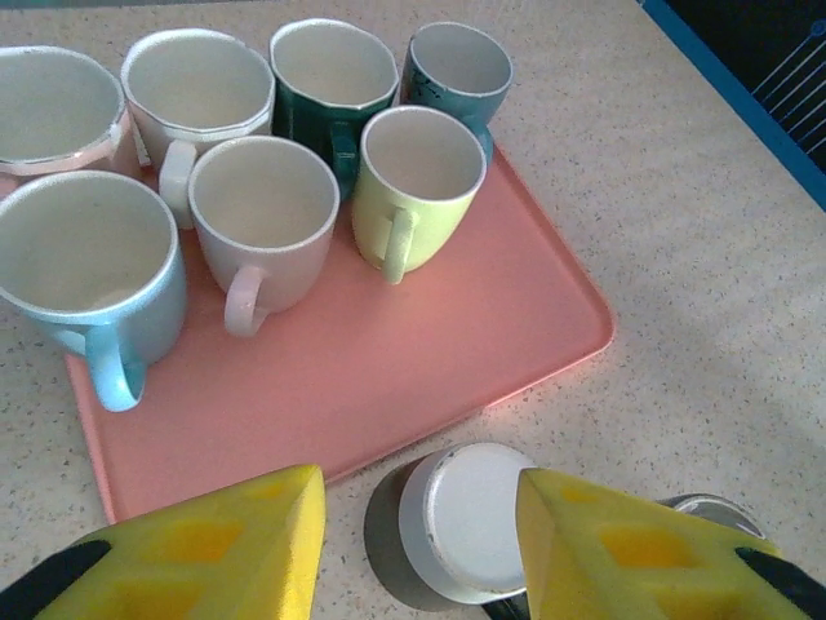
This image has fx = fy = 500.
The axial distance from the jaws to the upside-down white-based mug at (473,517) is 9 centimetres.
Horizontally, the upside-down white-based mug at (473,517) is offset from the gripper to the right.
